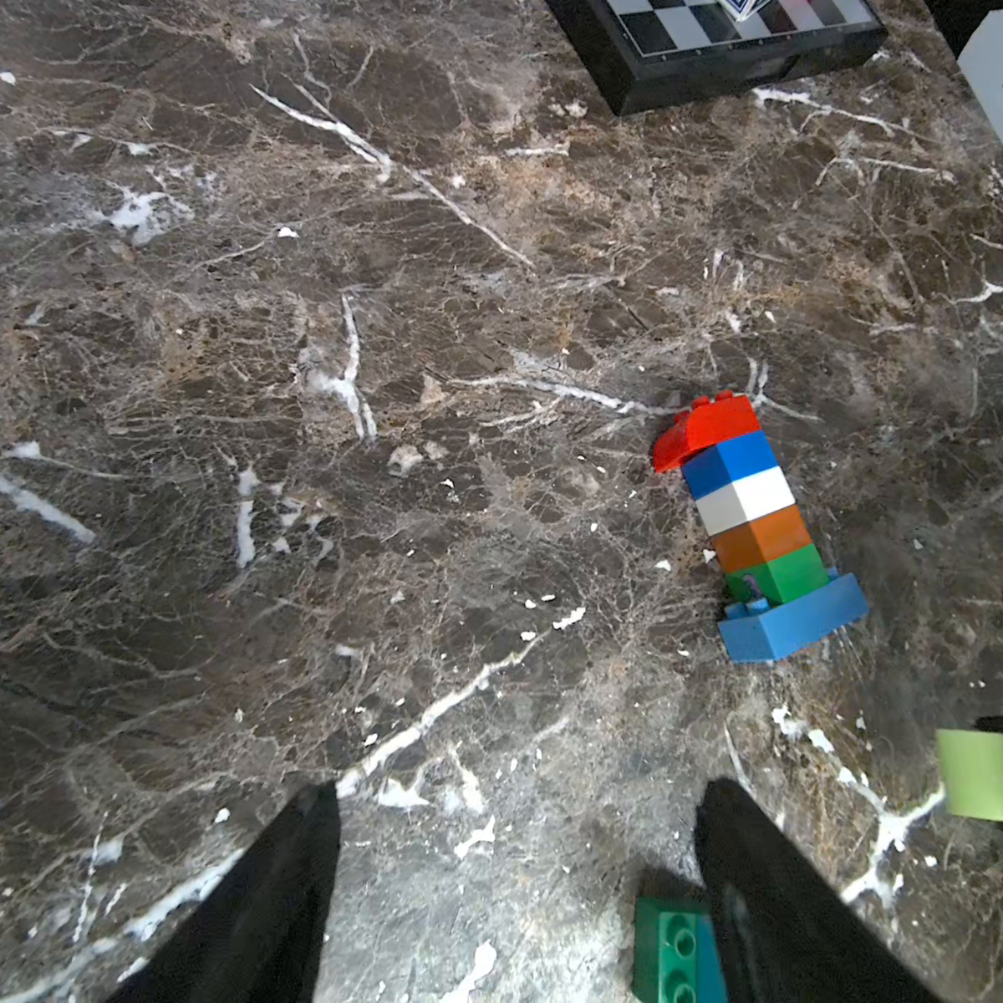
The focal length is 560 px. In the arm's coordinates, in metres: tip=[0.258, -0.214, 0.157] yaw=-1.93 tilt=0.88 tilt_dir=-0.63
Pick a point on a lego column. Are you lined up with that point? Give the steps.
Lego column: at (760, 521)
Going straight down, the gripper lands at: (400, 756)
Error right in the picture: about 0.161 m
Error up in the picture: about 0.095 m
Picture right, in the arm's axes = (cos(yaw), sin(yaw)) = (cos(-1.93), sin(-1.93)) = (-0.352, -0.936)
Picture up, in the arm's axes = (-sin(yaw), cos(yaw)) = (0.936, -0.352)
Move = error right * picture right + error up * picture up = 0.161 * (-0.352, -0.936) + 0.095 * (0.936, -0.352) = (0.032, -0.184) m
New position = tip + move = (0.258, -0.214) + (0.032, -0.184) = (0.290, -0.398) m
Distance to move = sqrt(0.032^2 + (-0.184)^2) = 0.187 m
Lined up (within 0.02 m)? 0.187 >= 0.02, so no
